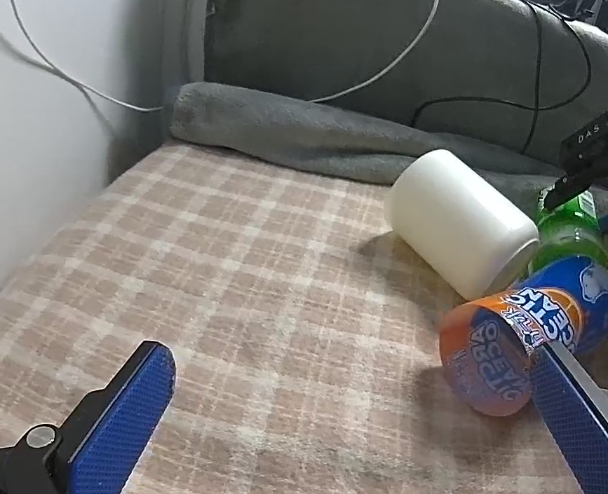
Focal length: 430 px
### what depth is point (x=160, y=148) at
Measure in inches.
About 15 inches

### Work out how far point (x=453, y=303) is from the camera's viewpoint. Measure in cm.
About 28 centimetres

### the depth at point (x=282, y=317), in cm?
About 25 centimetres

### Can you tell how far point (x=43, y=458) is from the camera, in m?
About 0.06 metres

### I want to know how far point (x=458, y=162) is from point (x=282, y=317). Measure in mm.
About 160 millimetres

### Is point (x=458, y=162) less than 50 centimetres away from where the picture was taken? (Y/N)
Y

